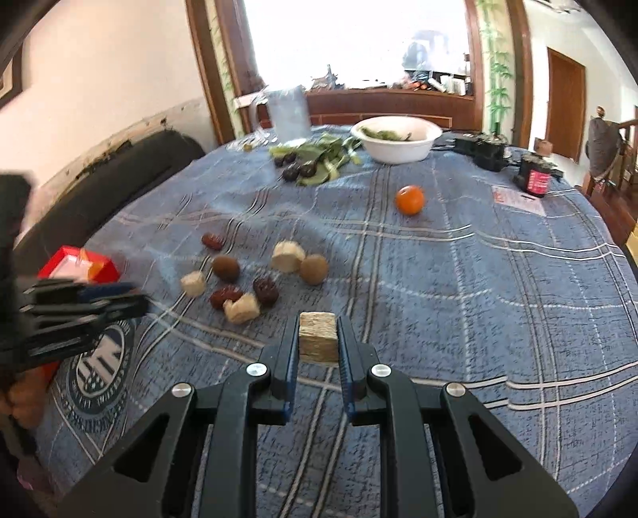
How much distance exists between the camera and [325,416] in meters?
0.117

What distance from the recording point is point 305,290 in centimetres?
19.1

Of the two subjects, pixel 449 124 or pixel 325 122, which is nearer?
pixel 449 124

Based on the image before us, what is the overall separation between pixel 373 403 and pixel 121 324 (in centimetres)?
24.9

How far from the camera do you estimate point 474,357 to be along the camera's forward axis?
0.405 feet

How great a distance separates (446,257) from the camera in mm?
194

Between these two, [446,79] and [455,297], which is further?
[446,79]

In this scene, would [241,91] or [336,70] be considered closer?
[336,70]

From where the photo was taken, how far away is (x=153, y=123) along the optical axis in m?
1.083

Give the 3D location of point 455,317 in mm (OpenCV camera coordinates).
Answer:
(98, 38, 149)

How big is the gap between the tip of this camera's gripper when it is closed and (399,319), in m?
0.062

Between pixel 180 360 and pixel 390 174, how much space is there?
0.321 metres

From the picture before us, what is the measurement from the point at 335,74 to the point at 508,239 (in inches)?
45.75

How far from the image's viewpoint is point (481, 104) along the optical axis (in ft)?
2.244

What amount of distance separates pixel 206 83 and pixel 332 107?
86.1 cm

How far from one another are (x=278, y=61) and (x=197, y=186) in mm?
1194

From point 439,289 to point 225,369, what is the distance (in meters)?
0.165

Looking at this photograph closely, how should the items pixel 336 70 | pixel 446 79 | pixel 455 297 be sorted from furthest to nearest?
1. pixel 336 70
2. pixel 446 79
3. pixel 455 297

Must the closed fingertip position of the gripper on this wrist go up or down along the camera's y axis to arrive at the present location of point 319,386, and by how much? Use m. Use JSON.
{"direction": "down", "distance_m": 0.036}

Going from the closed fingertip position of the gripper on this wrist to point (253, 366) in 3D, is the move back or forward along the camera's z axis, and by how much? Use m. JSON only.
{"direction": "back", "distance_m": 0.054}

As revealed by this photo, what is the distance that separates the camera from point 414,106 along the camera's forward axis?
2.672ft

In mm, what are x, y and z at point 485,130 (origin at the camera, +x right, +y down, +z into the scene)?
(758, -592, 786)

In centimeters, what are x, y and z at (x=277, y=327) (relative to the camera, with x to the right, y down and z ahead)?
(-2.8, 4.6, 16.9)

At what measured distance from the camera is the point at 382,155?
0.338 meters

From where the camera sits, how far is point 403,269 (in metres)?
0.192

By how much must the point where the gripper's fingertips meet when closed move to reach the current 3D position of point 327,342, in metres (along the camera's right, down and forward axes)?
(0.004, -0.002, -0.027)

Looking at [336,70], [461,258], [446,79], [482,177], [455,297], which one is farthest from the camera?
[336,70]
